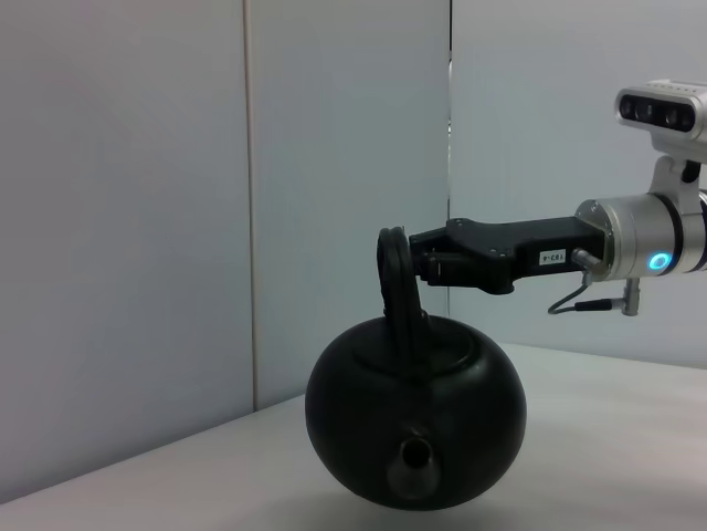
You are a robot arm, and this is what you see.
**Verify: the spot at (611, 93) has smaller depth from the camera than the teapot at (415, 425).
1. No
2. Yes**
1

